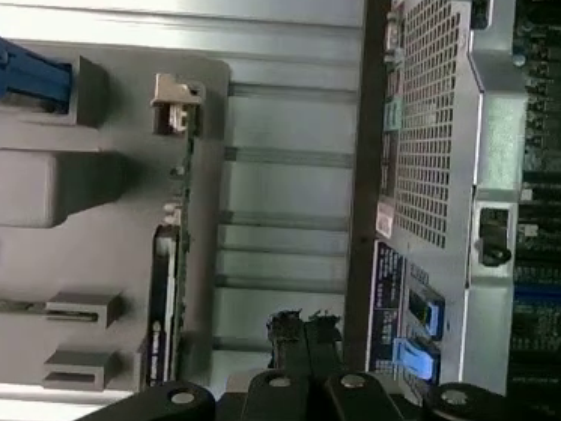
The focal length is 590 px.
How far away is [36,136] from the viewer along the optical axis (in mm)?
355

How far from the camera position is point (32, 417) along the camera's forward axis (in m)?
0.382

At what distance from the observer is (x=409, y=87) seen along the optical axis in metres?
0.298

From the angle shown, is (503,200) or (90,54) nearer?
(503,200)

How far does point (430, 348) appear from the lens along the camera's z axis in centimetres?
23.7

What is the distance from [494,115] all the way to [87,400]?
1.005 ft

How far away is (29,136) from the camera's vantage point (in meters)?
0.355

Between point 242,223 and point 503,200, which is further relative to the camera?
point 242,223

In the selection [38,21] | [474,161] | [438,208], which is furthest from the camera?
[38,21]

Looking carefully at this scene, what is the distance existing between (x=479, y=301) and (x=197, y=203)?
200mm

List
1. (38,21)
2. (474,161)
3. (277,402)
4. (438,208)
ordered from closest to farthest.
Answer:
1. (277,402)
2. (474,161)
3. (438,208)
4. (38,21)

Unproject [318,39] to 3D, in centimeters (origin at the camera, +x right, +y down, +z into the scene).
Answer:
(2.3, -10.6, 36.0)

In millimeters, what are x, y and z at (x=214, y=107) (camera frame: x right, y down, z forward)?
(-41, -63, 358)

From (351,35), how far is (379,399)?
29.1 cm

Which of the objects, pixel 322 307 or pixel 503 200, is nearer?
pixel 503 200

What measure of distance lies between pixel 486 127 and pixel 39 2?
286 mm

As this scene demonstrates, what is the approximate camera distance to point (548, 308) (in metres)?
0.366

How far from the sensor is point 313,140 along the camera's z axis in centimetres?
36.6

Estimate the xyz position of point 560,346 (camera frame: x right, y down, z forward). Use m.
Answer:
(0.170, 0.082, 0.368)

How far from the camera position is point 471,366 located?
8.23 inches

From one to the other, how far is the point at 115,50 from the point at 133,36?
0.014 metres

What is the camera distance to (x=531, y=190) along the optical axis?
1.158 feet

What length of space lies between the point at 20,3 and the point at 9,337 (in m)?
0.207
